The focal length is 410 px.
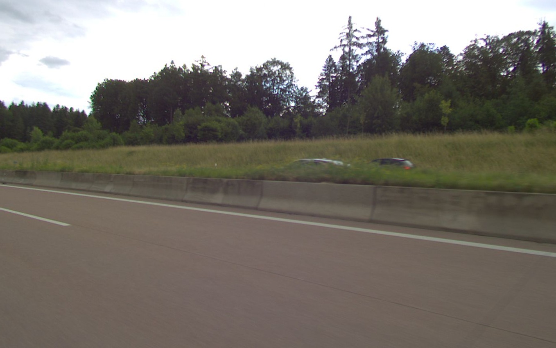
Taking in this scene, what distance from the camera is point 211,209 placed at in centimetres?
1212

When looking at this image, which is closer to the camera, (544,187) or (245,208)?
(544,187)

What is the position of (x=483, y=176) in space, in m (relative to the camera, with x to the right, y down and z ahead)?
(4.66, 0.05, 9.44)

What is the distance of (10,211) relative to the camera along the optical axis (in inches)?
459

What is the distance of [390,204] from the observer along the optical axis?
916 centimetres

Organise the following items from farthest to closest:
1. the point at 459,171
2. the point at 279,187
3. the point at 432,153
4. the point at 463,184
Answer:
the point at 432,153, the point at 279,187, the point at 459,171, the point at 463,184

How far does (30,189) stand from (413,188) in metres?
19.7

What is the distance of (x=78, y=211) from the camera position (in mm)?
11596

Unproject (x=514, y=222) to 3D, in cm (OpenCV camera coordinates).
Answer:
(426, 84, 758)

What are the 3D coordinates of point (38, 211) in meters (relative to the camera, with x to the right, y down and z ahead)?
(-6.95, 1.06, 11.71)

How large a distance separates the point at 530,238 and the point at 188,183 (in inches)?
392

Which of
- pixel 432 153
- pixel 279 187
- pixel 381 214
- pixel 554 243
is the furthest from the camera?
pixel 432 153

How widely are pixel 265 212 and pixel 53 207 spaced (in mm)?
6818

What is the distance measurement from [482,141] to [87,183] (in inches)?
1169

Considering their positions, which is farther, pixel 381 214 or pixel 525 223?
pixel 381 214

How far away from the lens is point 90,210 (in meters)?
11.8

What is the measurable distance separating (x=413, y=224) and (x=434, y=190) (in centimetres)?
80

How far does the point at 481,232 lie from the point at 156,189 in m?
11.1

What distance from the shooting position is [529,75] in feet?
254

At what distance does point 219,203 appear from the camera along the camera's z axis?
1258cm

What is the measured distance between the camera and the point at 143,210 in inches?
463

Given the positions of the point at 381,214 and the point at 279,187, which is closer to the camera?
the point at 381,214

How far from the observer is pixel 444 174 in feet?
31.8
